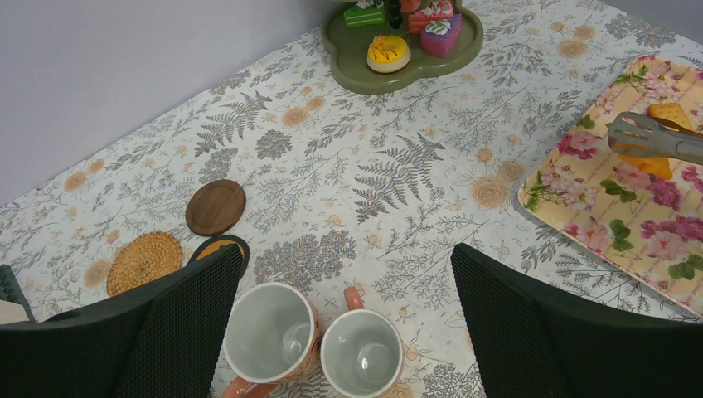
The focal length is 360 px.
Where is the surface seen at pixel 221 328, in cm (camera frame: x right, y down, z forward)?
(-4.6, 4.4, 12.4)

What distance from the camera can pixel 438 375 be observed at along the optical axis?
346 millimetres

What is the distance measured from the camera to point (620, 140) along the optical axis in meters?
0.327

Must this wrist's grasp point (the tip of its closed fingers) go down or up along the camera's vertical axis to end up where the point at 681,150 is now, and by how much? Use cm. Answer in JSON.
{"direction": "up", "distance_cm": 6.4}

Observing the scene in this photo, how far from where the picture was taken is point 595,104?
44.7cm

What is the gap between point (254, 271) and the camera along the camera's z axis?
0.442 meters

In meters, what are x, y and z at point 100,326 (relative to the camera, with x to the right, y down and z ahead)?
(-0.046, 0.022, 0.064)

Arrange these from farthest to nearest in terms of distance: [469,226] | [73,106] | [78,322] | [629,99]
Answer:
[73,106] > [629,99] > [469,226] > [78,322]

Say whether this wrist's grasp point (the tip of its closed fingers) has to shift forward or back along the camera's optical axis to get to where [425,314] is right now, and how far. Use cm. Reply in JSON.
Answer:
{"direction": "forward", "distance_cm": 22.7}

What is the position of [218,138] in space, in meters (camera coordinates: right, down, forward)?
(-0.219, -0.105, 0.575)

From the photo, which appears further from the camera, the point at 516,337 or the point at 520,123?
the point at 520,123

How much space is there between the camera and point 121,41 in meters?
0.527

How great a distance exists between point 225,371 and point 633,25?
0.725 metres

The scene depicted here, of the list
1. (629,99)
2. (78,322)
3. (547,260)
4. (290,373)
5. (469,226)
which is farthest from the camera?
(629,99)

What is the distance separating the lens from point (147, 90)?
23.48 inches

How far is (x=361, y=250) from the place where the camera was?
16.83 inches

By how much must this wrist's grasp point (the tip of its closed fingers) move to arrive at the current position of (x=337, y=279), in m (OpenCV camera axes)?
(-0.016, 0.070, 0.266)

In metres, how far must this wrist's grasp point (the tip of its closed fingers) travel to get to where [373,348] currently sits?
0.245

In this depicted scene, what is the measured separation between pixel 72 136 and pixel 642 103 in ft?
2.758

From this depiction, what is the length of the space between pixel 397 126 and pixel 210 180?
0.288 meters

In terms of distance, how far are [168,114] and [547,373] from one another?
2.282 feet

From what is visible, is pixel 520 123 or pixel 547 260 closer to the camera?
pixel 547 260

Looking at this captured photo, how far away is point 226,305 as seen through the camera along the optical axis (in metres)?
0.130

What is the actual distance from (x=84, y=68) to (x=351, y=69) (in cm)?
40.2

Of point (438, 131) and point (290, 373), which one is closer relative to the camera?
point (290, 373)

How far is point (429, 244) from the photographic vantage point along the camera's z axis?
0.415 metres
